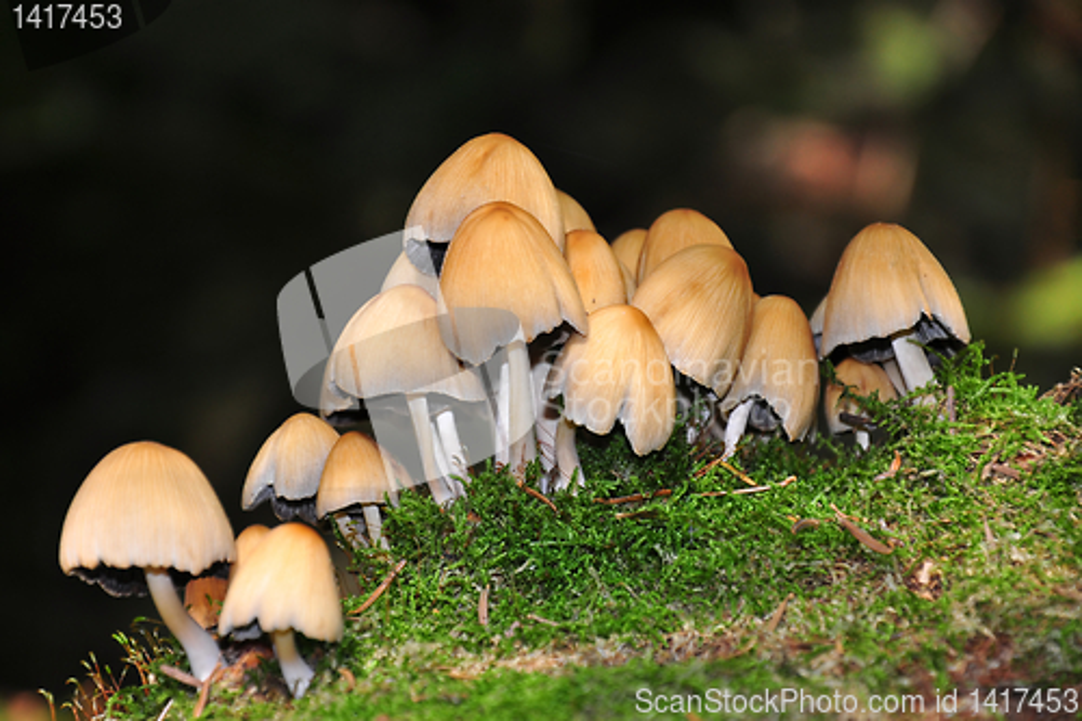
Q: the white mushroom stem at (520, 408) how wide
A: 0.004 meters.
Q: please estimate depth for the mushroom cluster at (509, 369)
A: 0.151 meters.
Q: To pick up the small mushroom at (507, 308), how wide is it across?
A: 0.021 meters.
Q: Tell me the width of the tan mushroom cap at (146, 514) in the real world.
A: 0.021 meters.
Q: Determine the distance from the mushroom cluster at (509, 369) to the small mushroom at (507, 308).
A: 0.016 meters.
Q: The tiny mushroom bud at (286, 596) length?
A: 0.022 meters.
